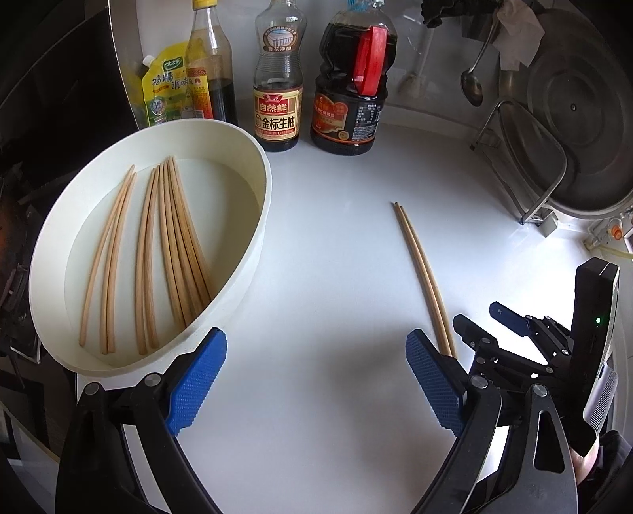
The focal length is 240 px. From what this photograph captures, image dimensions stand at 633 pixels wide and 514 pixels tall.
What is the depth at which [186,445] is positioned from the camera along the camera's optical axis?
14.3 centimetres

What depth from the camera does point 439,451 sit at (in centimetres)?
15.7

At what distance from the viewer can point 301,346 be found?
20.1 centimetres

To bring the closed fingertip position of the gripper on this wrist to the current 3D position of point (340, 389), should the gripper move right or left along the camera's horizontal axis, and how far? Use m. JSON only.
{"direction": "right", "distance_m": 0.020}

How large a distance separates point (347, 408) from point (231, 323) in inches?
4.96

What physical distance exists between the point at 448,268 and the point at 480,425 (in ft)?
0.78

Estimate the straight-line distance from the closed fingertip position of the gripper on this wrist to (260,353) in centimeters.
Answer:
9.0

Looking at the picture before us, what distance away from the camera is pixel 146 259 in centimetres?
19.1

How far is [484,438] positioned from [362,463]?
16.6 centimetres

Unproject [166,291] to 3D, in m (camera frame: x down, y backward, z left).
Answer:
(0.025, -0.184, 0.133)

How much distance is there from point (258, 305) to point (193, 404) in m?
0.14

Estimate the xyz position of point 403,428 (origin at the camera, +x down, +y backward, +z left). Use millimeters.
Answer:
(147, -170, -78)

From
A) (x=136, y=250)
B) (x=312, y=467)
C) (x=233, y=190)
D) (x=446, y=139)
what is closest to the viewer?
(x=312, y=467)

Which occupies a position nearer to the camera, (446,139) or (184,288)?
(184,288)

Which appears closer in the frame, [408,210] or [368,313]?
[368,313]

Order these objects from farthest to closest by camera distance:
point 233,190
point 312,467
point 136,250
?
point 233,190
point 136,250
point 312,467

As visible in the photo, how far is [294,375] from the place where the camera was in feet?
0.62

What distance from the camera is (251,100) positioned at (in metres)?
0.36

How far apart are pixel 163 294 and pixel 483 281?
351 mm

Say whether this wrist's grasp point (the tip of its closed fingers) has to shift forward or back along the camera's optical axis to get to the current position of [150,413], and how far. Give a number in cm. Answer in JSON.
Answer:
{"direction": "back", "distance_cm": 8.0}

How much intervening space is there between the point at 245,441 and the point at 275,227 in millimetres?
213

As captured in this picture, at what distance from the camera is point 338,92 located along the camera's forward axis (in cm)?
24.7

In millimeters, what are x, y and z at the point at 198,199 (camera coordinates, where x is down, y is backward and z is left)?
(-71, -236, 129)

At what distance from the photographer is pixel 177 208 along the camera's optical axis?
218mm

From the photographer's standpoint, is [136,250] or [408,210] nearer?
[136,250]

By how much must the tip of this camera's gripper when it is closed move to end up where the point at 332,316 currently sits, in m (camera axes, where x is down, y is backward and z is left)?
(0.012, -0.086, -0.015)

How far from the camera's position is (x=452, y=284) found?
24.6cm
